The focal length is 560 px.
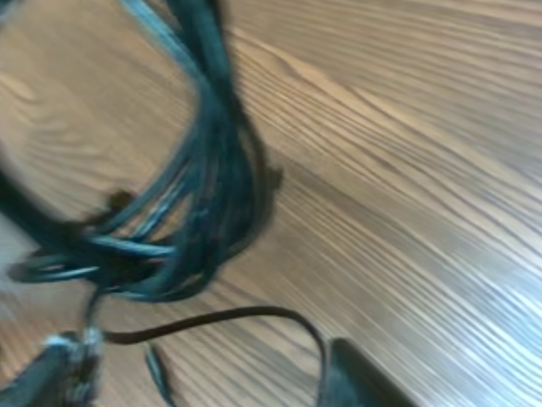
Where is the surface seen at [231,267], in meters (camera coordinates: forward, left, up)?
(0.415, 0.030, -0.046)

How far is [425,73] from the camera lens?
0.411 m

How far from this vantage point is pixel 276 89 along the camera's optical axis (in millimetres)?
457

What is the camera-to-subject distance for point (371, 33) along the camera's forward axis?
44.0 centimetres

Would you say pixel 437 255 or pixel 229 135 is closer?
pixel 229 135

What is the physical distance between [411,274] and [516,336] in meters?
0.066

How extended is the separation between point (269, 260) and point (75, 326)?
0.173 meters

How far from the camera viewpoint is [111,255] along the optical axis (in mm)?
163

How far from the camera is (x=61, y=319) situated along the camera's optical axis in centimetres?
45.7

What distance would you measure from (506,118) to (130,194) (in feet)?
0.966

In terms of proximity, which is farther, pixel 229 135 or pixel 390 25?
pixel 390 25

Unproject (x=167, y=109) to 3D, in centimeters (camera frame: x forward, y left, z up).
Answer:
(49.6, 9.4, 8.4)

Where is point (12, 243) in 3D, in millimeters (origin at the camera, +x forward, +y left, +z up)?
(509, 242, -38)

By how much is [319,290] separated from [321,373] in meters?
0.052

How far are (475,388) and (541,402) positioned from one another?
0.032 m

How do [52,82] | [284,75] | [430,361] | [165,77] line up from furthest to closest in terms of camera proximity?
[52,82], [165,77], [284,75], [430,361]

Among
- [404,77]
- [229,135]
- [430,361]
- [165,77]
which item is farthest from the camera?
[165,77]

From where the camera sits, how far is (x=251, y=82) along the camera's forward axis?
0.469 m

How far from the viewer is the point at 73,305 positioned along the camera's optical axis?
1.498 ft

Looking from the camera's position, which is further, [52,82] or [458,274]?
[52,82]

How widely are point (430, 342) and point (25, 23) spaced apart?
1.863ft

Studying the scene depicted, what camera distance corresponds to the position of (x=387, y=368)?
35.2 cm

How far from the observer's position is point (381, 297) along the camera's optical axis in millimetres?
368
